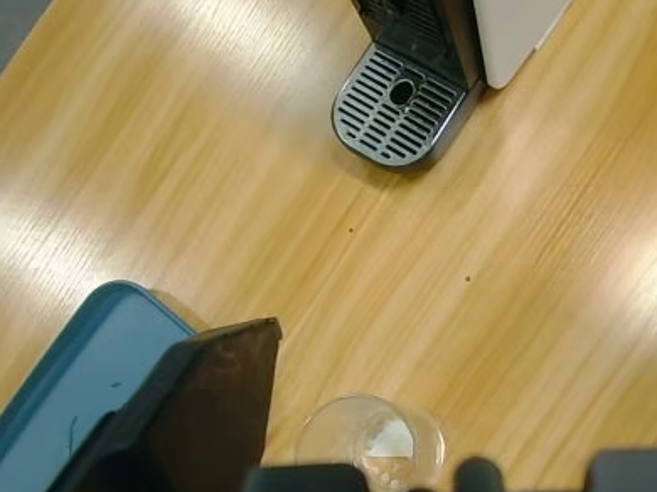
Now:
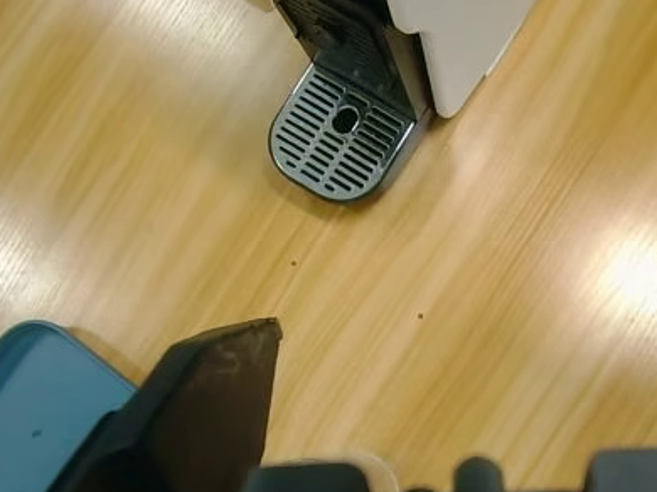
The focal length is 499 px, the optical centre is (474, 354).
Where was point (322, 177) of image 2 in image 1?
[379, 146]
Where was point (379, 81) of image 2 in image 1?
[434, 54]
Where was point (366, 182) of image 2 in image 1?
[419, 149]
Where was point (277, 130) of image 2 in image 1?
[339, 104]
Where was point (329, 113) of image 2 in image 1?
[387, 87]
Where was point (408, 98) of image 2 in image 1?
[461, 66]
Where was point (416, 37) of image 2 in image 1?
[470, 1]
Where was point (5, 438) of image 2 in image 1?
[88, 388]
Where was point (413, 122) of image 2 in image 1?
[465, 91]
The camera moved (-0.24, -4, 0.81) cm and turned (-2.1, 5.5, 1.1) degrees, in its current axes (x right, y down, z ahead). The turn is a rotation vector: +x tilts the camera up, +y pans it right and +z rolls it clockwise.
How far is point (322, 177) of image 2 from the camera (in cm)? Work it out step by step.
Match in image 1: (379, 146)
Lens distortion: small
Corrected for the turn = (379, 146) rotated by (2.1, -5.5, -1.1) degrees = (322, 121)
Shift in y = 121 − 177 = -56 px
Pixels from centre = 121 − 354 = -233 px
Depth = (focal length × move down − pixels from centre × move ahead) / shift = (499 × (-4) − (-233) × 0.81) / (-56) = (-1996 − (-188.73)) / (-56) = -1807.27 / (-56) = 32.3 cm
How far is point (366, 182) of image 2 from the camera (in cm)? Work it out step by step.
Match in image 1: (419, 149)
Lens distortion: small
Corrected for the turn = (419, 149) rotated by (2.1, -5.5, -1.1) degrees = (364, 125)
Shift in y = 125 − 182 = -57 px
Pixels from centre = 125 − 354 = -229 px
Depth = (focal length × move down − pixels from centre × move ahead) / shift = (499 × (-4) − (-229) × 0.81) / (-57) = (-1996 − (-185.49)) / (-57) = -1810.51 / (-57) = 31.8 cm
